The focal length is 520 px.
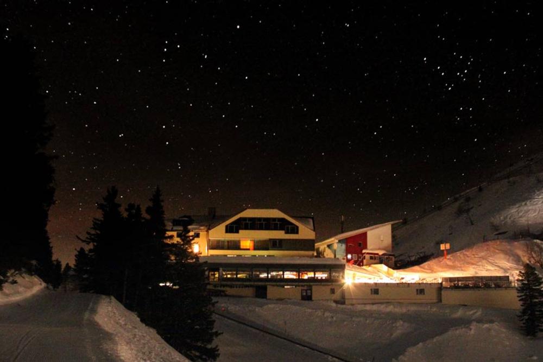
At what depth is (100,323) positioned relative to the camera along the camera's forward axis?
15961 mm

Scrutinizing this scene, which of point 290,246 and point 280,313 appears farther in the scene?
point 290,246

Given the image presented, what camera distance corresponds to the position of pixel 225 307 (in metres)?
45.9

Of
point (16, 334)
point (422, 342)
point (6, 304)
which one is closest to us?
point (16, 334)

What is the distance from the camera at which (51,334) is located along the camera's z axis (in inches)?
526

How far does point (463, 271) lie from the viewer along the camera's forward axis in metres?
57.4

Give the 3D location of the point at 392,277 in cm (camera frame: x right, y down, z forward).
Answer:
(1359, 1076, 5819)

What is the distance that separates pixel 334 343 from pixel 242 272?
1919 centimetres

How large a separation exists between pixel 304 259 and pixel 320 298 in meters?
4.89

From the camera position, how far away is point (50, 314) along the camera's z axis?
17109 mm

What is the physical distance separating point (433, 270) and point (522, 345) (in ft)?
80.7

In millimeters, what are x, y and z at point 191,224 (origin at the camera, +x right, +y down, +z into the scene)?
(-11464, 6295, 74375)

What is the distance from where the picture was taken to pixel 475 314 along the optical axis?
1715 inches

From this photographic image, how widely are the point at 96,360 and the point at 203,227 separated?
62883 millimetres

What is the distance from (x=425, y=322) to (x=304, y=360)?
49.9 ft

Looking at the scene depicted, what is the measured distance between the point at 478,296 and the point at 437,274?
8804 millimetres

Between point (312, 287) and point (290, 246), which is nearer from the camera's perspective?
point (312, 287)

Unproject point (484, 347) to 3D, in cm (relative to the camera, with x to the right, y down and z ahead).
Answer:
(1497, 1170, 3659)

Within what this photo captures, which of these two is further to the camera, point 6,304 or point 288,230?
point 288,230

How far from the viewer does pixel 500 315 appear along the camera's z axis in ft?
141

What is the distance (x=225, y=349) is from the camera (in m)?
32.2

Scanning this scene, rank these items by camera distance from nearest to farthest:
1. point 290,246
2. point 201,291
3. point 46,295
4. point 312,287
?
point 46,295, point 201,291, point 312,287, point 290,246

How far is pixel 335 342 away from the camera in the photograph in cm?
3997
